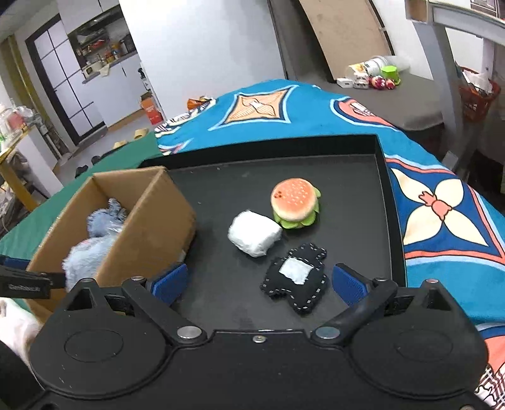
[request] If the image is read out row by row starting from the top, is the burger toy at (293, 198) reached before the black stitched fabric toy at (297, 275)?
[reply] Yes
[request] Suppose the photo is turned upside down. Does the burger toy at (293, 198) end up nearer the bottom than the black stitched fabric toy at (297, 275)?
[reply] Yes
